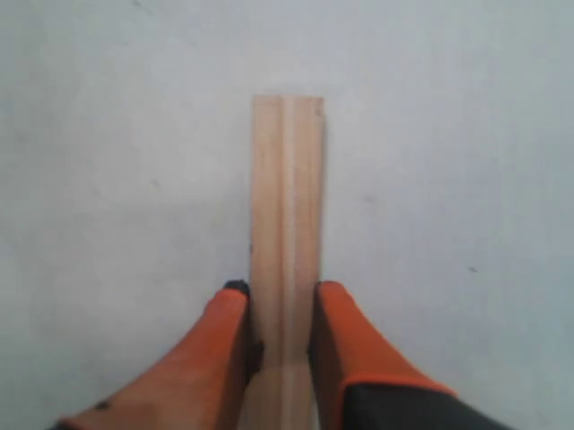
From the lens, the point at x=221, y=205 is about one hundred twenty-three millimetres away.
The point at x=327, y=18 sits one hundred eleven millimetres from the camera.
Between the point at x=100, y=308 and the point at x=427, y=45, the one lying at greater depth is the point at x=100, y=308.
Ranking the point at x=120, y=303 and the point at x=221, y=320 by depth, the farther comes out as the point at x=120, y=303.
